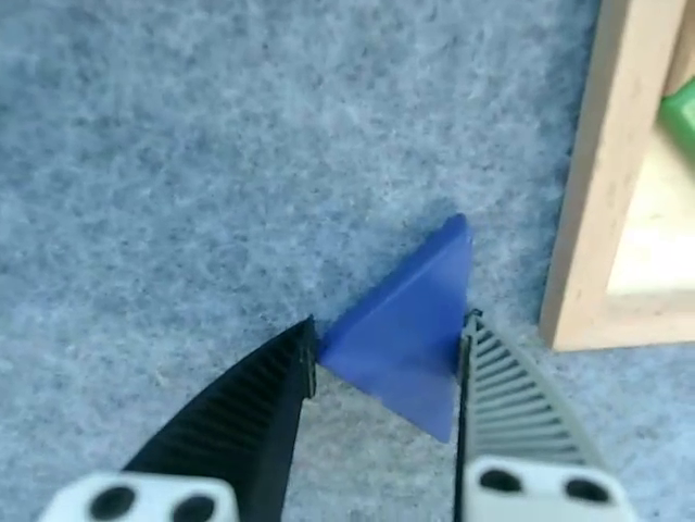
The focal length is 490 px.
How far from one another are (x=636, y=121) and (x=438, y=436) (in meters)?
0.090

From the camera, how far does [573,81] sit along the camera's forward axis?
3.57 inches

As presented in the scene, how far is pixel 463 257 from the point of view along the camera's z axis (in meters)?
0.102

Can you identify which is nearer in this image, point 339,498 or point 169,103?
point 169,103

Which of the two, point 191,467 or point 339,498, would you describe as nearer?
point 191,467

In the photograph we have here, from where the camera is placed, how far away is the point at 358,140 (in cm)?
9.4

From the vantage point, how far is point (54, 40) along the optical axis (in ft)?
0.270

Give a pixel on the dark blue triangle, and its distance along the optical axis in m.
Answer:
(406,332), 0.112 m

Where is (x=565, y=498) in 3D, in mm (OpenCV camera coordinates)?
(32, 34, 72)

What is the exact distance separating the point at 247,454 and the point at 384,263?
4.8 centimetres

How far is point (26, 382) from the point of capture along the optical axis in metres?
0.123

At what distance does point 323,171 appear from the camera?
9.7 centimetres

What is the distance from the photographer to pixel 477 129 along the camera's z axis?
3.72 inches

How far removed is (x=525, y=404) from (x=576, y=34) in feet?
0.220

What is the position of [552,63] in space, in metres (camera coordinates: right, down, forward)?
(0.037, -0.036, 0.089)

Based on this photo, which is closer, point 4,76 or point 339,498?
point 4,76

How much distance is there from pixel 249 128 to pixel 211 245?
27 mm

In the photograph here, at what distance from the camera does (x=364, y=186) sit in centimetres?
9.9
